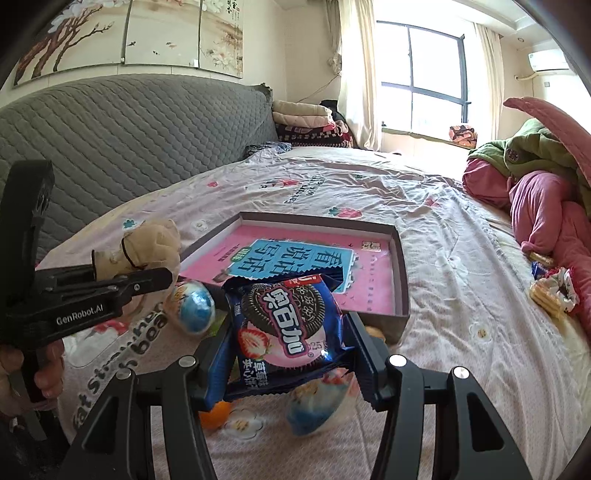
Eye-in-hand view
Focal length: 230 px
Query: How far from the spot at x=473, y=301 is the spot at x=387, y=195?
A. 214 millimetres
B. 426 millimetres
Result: B
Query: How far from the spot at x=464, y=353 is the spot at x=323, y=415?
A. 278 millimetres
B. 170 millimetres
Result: B
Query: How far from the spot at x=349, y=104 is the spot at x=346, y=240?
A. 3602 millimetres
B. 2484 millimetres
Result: B
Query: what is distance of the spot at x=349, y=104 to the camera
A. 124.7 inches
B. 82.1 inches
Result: B
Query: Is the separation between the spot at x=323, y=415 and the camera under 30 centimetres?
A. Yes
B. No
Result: A
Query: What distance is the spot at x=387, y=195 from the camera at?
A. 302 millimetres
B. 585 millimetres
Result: B
